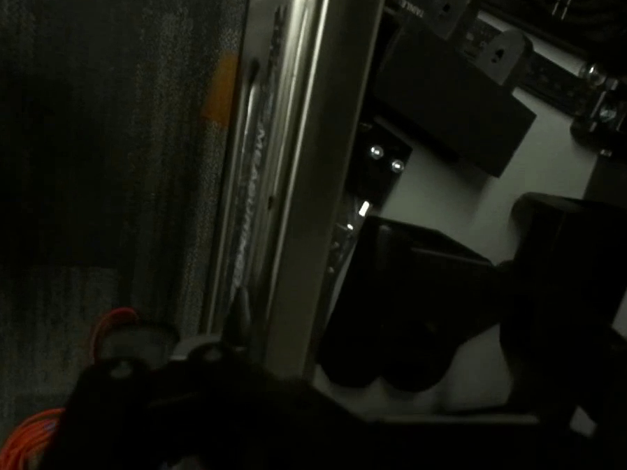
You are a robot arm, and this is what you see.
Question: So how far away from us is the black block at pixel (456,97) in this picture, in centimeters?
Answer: 23 centimeters from the camera.

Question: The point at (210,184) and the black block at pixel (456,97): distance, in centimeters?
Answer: Just about 88 centimeters.

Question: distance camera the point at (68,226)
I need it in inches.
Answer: Maybe 39 inches.

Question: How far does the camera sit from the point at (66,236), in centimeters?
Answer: Roughly 99 centimeters.

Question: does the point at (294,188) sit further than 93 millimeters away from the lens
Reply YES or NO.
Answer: YES

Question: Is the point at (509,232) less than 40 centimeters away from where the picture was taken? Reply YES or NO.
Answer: YES

